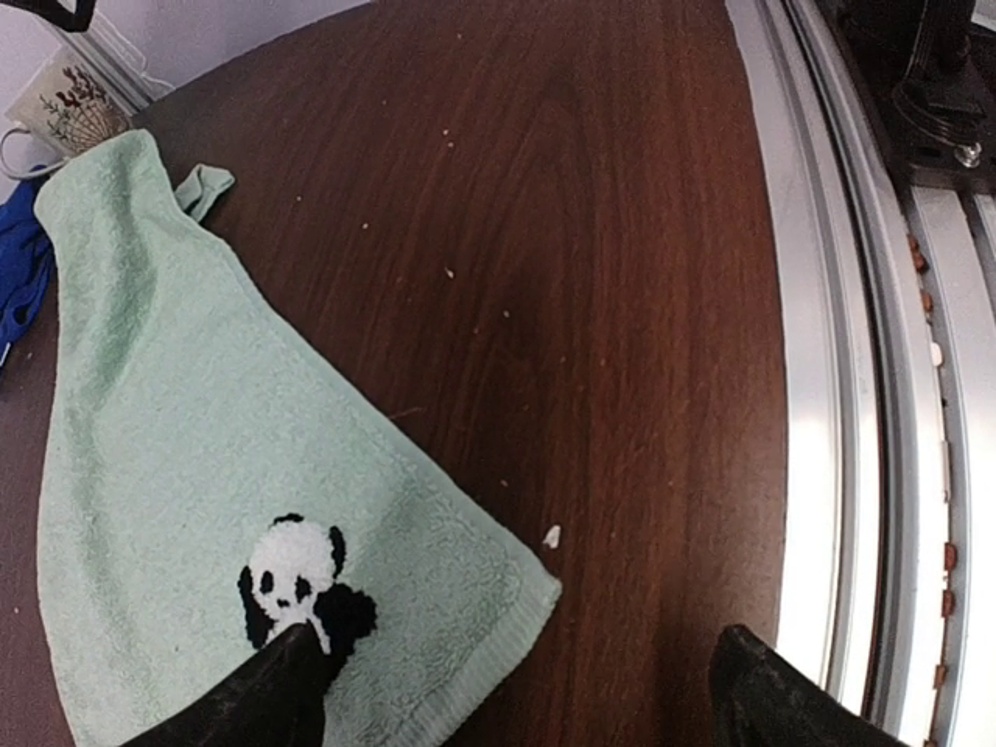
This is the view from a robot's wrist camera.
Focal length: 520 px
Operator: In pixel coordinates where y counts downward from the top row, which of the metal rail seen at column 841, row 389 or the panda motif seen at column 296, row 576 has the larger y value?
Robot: The panda motif.
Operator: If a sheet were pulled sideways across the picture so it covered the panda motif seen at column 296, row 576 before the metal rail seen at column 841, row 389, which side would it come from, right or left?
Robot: Left.
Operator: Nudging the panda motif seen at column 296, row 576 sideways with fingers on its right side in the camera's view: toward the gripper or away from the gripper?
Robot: Away from the gripper.
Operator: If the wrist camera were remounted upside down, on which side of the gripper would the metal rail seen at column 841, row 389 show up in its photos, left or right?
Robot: Left.
